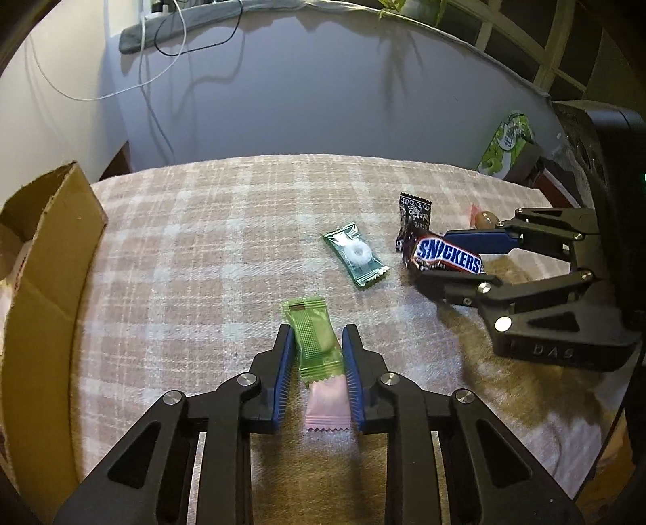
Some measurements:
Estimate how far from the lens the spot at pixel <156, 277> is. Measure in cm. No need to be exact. 14 cm
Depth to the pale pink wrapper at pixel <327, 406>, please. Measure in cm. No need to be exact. 11 cm
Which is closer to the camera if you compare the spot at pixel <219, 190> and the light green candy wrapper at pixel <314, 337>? the light green candy wrapper at pixel <314, 337>
